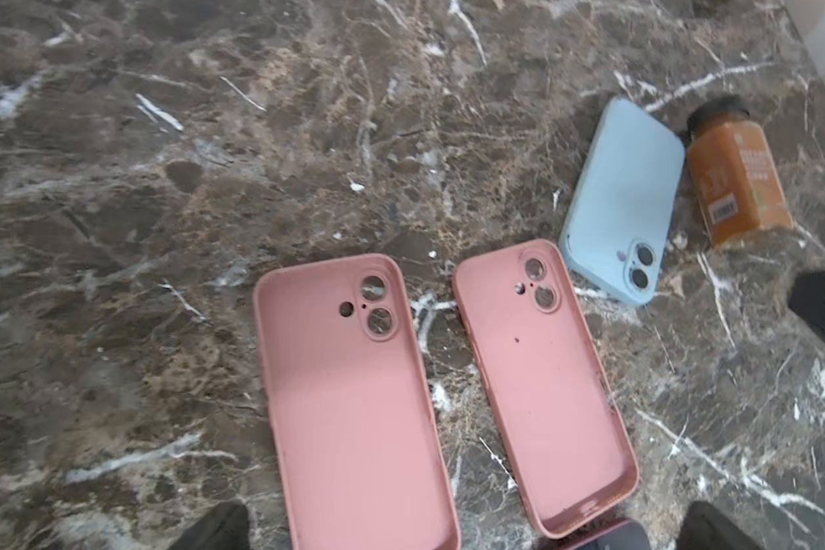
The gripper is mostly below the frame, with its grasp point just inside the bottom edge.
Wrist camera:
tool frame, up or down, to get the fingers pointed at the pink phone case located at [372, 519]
Down.

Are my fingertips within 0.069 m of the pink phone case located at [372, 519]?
Nope.

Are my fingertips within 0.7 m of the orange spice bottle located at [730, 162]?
Yep.

